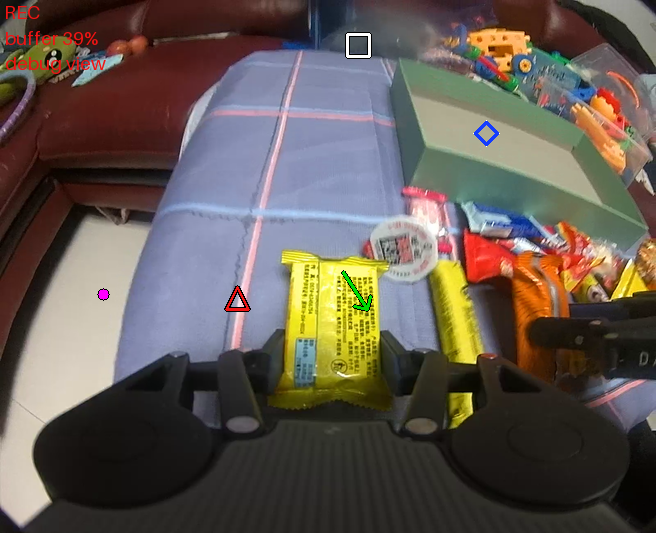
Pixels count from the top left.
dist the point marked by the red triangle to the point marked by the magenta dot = 73.8 centimetres
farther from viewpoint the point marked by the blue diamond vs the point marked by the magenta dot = the point marked by the magenta dot
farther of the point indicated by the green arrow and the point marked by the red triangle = the point marked by the red triangle
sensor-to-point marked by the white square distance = 50.3 centimetres
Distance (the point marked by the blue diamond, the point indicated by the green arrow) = 36.5 centimetres
